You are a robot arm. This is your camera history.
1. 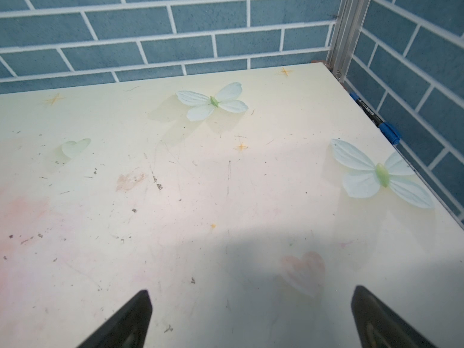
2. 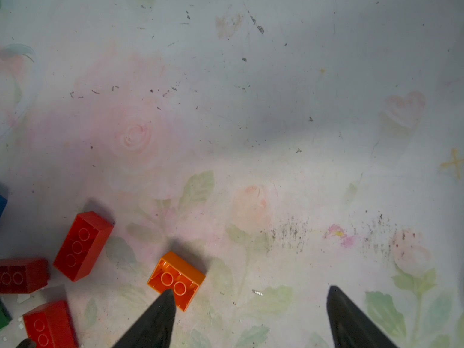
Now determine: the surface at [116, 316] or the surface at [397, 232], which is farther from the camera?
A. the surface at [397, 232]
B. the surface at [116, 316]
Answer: B
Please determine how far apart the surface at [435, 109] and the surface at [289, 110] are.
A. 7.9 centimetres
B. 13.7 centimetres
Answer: B
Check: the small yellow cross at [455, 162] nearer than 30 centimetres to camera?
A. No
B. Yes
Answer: B
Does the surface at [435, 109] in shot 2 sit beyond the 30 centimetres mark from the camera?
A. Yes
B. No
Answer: B
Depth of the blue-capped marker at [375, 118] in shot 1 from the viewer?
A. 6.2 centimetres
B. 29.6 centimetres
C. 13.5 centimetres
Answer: B
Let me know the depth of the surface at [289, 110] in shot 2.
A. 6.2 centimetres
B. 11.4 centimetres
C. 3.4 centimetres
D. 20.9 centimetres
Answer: D
